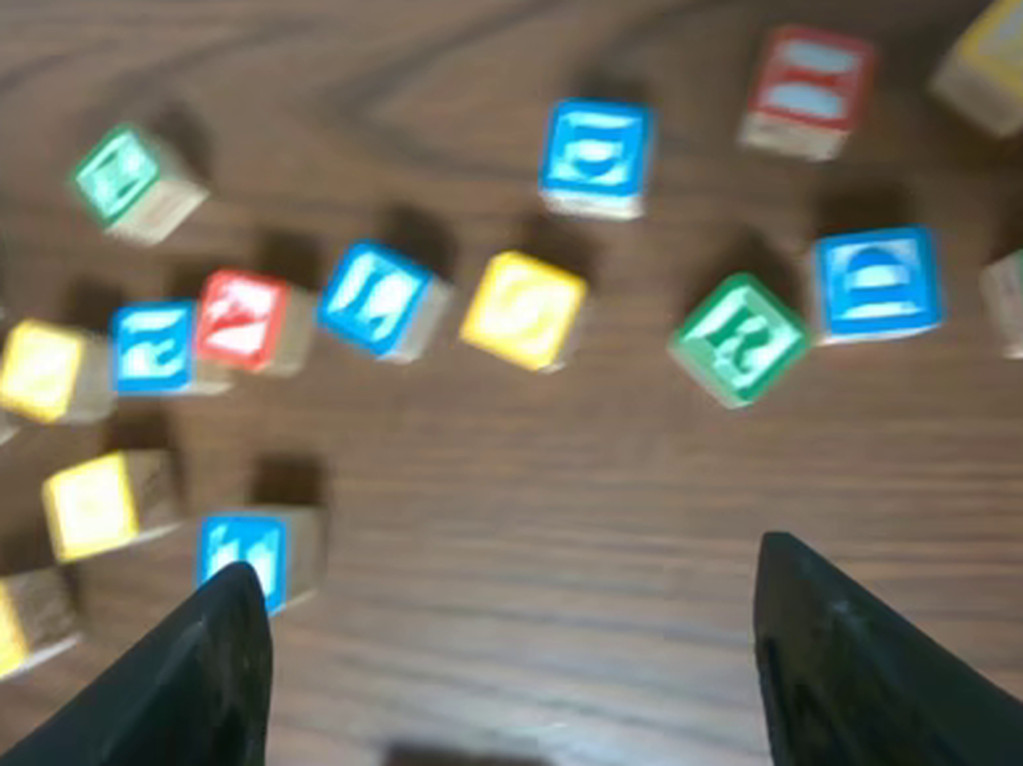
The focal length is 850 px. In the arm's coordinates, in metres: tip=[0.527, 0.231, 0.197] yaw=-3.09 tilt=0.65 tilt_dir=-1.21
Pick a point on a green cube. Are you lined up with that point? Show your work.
Green cube: at (738, 344)
Spot straight below the gripper: (624, 523)
Error right in the picture ≈ 0.038 m
Error up in the picture ≈ 0.055 m
Picture right, in the arm's axes = (cos(yaw), sin(yaw)) = (cos(-3.09), sin(-3.09)) = (-0.999, -0.052)
Picture up, in the arm's axes = (-sin(yaw), cos(yaw)) = (0.052, -0.999)
Move = error right × picture right + error up × picture up = 0.038 × (-0.999, -0.052) + 0.055 × (0.052, -0.999) = (-0.035, -0.057) m
New position = tip + move = (0.527, 0.231) + (-0.035, -0.057) = (0.492, 0.174) m
Distance to move = √((-0.035)² + (-0.057)²) = 0.067 m
Lined up (within 0.02 m)? 0.067 ≥ 0.02, so no
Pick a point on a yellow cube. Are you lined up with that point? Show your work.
Yellow cube: at (528, 302)
Spot straight below the gripper: (624, 523)
Error right in the picture ≈ -0.025 m
Error up in the picture ≈ 0.069 m
Picture right, in the arm's axes = (cos(yaw), sin(yaw)) = (cos(-3.09), sin(-3.09)) = (-0.999, -0.052)
Picture up, in the arm's axes = (-sin(yaw), cos(yaw)) = (0.052, -0.999)
Move = error right × picture right + error up × picture up = -0.025 × (-0.999, -0.052) + 0.069 × (0.052, -0.999) = (0.029, -0.068) m
New position = tip + move = (0.527, 0.231) + (0.029, -0.068) = (0.556, 0.163) m
Distance to move = √(0.029² + (-0.068)²) = 0.074 m
Lined up (within 0.02 m)? 0.074 ≥ 0.02, so no
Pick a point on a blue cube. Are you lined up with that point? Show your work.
Blue cube: at (872, 266)
Spot straight below the gripper: (624, 523)
Error right in the picture ≈ 0.077 m
Error up in the picture ≈ 0.077 m
Picture right, in the arm's axes = (cos(yaw), sin(yaw)) = (cos(-3.09), sin(-3.09)) = (-0.999, -0.052)
Picture up, in the arm's axes = (-sin(yaw), cos(yaw)) = (0.052, -0.999)
Move = error right × picture right + error up × picture up = 0.077 × (-0.999, -0.052) + 0.077 × (0.052, -0.999) = (-0.073, -0.081) m
New position = tip + move = (0.527, 0.231) + (-0.073, -0.081) = (0.454, 0.150) m
Distance to move = √((-0.073)² + (-0.081)²) = 0.109 m
Lined up (within 0.02 m)? 0.109 ≥ 0.02, so no
